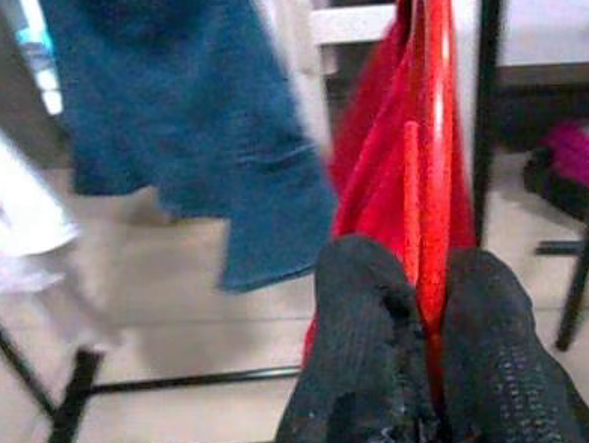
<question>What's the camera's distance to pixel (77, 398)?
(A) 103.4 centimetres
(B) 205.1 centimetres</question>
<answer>A</answer>
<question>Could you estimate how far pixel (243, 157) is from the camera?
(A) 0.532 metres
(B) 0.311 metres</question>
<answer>A</answer>
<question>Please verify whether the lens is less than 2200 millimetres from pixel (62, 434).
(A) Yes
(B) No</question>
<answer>A</answer>
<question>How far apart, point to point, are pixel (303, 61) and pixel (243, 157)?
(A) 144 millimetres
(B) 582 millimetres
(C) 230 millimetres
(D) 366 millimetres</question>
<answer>B</answer>
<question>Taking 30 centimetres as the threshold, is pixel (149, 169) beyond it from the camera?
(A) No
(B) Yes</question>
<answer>B</answer>
